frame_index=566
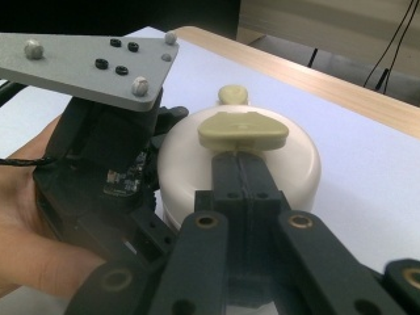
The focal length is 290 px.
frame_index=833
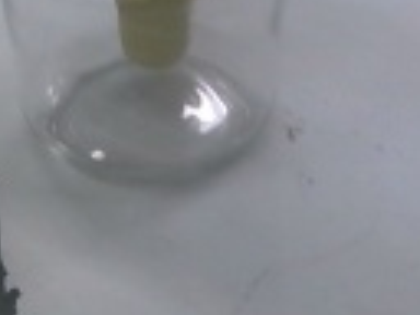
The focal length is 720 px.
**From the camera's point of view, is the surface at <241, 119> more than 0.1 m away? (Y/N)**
Y

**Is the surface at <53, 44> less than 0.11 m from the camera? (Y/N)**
N

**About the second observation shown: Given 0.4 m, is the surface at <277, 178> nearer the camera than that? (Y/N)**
Y

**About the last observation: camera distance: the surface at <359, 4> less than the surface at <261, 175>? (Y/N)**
N

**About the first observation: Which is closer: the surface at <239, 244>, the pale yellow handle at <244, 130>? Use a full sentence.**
Of the two, the surface at <239, 244> and the pale yellow handle at <244, 130>, the one nearest the camera is the surface at <239, 244>.

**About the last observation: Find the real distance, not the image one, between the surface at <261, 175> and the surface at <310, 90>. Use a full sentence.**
A straight line from the surface at <261, 175> to the surface at <310, 90> would be 0.052 m long.

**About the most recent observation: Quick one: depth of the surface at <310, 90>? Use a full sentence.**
Seen from the camera, the surface at <310, 90> lies at a depth of 0.263 m.

